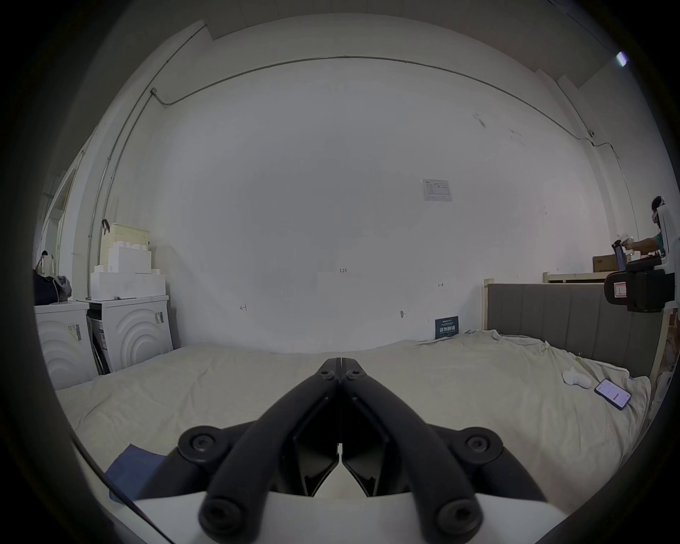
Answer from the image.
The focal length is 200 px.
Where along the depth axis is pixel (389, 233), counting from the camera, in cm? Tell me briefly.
The camera sees pixel (389, 233) at a depth of 117.9 centimetres.
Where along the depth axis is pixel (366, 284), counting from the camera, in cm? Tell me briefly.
The camera sees pixel (366, 284) at a depth of 116.5 centimetres.
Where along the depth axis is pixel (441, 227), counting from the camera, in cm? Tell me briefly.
The camera sees pixel (441, 227) at a depth of 117.8 centimetres.
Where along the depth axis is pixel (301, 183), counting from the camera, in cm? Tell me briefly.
The camera sees pixel (301, 183) at a depth of 119.7 centimetres.
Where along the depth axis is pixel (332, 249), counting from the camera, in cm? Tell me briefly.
The camera sees pixel (332, 249) at a depth of 117.6 centimetres.
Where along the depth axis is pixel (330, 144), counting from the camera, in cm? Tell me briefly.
The camera sees pixel (330, 144) at a depth of 120.8 centimetres.
